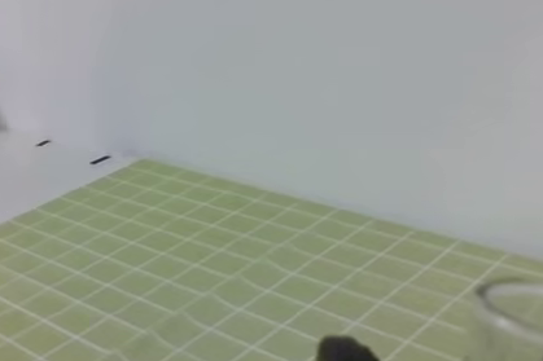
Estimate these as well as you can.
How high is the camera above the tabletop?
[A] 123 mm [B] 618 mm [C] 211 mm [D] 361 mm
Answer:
D
